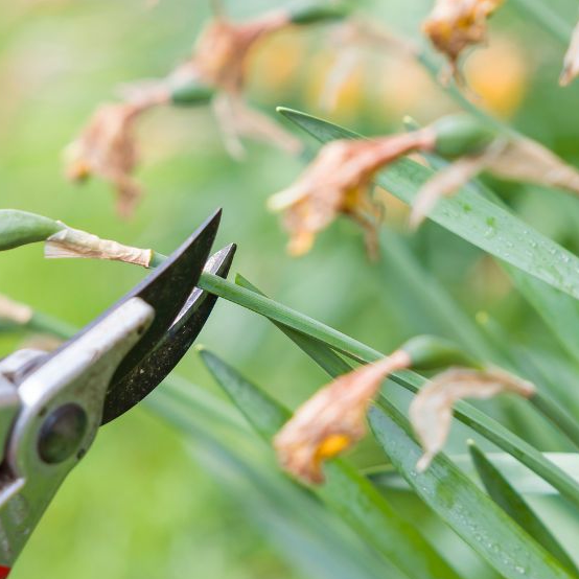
- Does the green seed pod at (10, 229) sit beyond the 23 centimeters mark from the camera?
- Yes.
- Does the green leaf at (514, 244) sit beyond the 33 centimeters mark from the camera?
- Yes.
- Does the curved cutting blade at (167, 347) sit beyond the 20 centimeters mark from the camera?
- Yes.
- Does pixel (304, 213) sit beyond the 20 centimeters mark from the camera?
- Yes.
- Does pixel (560, 316) sit beyond the 80 centimeters mark from the camera?
- No.
